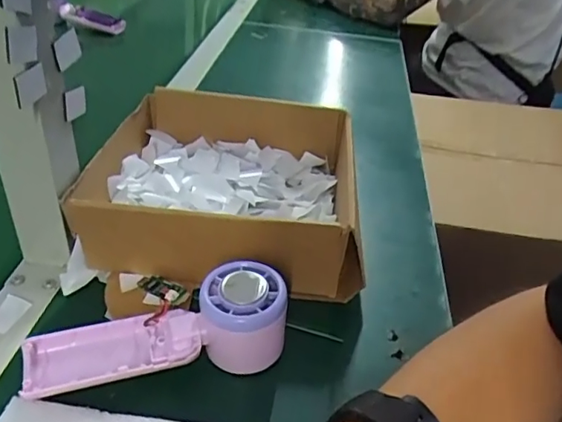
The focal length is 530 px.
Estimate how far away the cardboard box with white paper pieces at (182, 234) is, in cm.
47.1
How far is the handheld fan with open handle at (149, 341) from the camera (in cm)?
34.8
